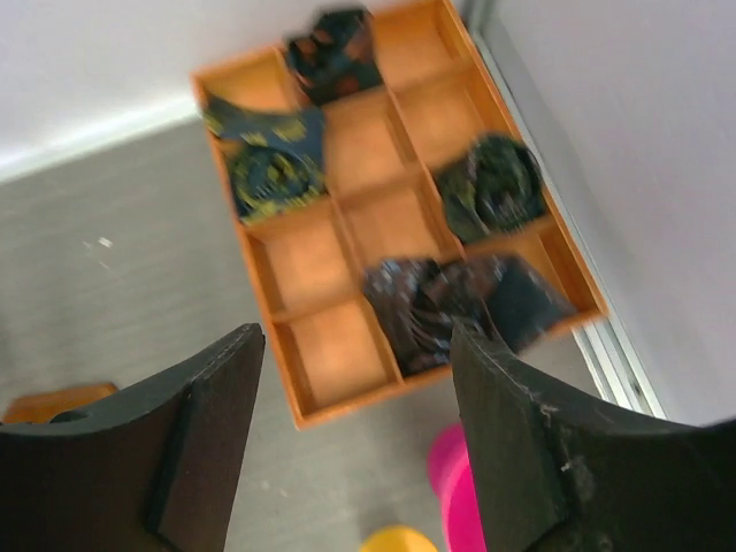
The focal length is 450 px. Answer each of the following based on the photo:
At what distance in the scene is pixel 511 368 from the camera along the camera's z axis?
0.338 feet

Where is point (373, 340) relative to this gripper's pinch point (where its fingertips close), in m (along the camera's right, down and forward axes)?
(0.012, 0.035, 0.252)

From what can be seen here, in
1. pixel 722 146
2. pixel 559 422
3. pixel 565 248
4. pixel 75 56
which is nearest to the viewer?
pixel 559 422

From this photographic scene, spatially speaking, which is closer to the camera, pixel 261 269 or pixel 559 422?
pixel 559 422

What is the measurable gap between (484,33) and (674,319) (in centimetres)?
34.6

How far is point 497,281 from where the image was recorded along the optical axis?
13.03 inches

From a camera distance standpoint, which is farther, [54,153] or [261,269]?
[54,153]

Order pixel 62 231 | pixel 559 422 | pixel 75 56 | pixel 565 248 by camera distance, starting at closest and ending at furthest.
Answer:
pixel 559 422, pixel 565 248, pixel 75 56, pixel 62 231

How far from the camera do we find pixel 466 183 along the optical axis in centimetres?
35.3

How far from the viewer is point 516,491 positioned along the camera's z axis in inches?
3.53

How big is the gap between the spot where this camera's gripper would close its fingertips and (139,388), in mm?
72

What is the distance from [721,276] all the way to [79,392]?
51.6cm

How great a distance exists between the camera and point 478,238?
361 millimetres

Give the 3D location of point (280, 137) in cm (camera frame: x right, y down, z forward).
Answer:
(-6.5, -11.5, 36.0)

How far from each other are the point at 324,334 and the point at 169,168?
0.24m

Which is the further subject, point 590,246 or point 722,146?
point 590,246

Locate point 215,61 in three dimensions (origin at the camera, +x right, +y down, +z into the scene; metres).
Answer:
(-0.147, -0.221, 0.451)

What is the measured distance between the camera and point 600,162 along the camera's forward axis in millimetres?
378

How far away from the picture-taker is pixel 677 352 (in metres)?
0.36

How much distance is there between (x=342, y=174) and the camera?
439 mm

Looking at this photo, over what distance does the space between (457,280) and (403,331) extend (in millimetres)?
56

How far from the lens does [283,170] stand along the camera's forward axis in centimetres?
41.1

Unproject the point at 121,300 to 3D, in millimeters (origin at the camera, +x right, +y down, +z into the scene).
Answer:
(-231, 19, 432)

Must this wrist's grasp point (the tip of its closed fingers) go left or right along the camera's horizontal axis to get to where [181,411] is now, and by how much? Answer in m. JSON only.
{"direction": "left", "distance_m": 0.032}

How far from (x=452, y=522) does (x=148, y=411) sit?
18.7cm

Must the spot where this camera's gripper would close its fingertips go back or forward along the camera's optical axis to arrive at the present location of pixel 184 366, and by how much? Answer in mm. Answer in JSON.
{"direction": "back", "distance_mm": 45}

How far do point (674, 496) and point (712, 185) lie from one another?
30.7cm
